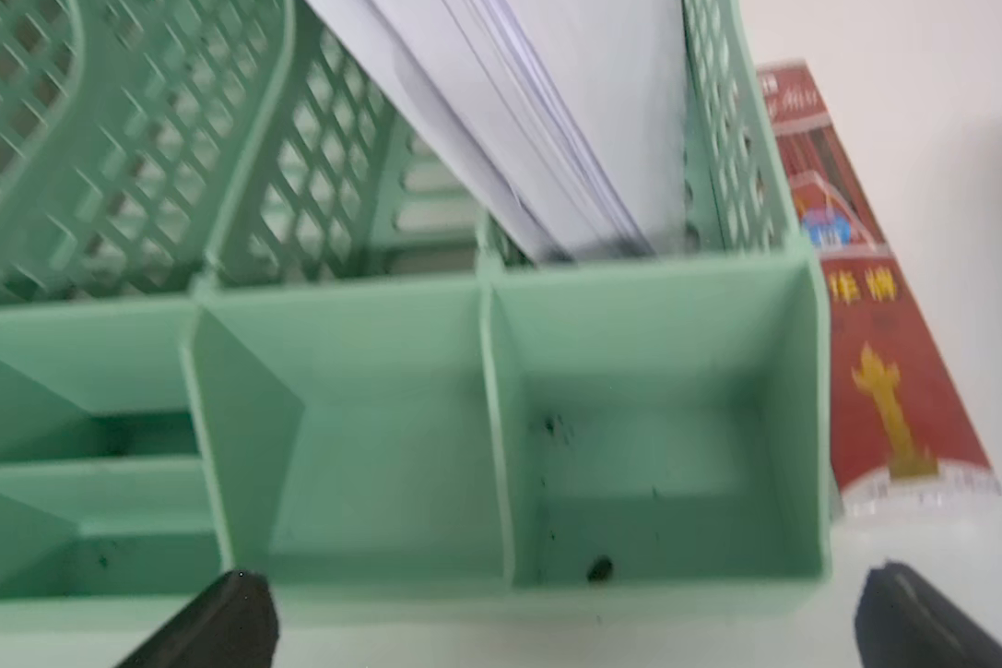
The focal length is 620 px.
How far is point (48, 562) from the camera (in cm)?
20.4
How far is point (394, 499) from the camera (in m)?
0.196
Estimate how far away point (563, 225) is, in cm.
19.9
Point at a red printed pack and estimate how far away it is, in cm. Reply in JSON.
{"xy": [906, 453], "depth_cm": 19.6}
